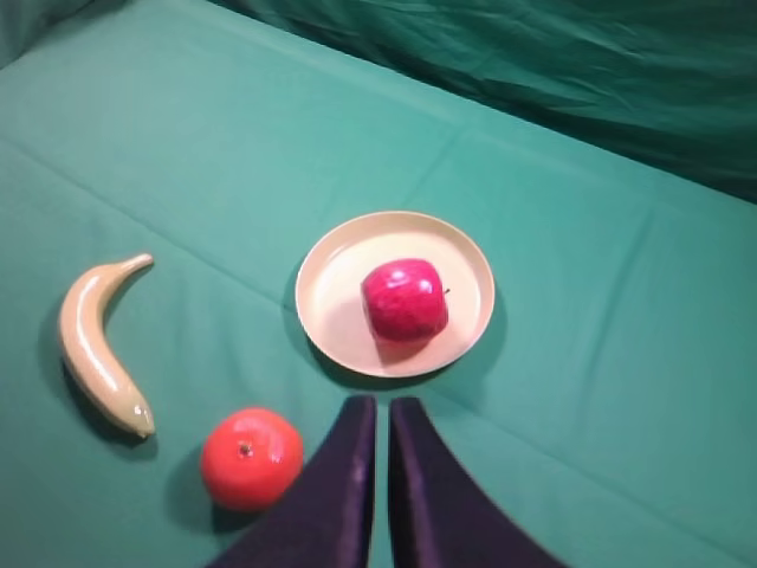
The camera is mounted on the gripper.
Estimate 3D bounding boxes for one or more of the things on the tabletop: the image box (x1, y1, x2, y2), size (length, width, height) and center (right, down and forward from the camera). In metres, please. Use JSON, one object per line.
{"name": "yellow banana", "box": [59, 253, 155, 438], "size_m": [0.180, 0.072, 0.039], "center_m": [-0.236, 0.054, 0.526]}

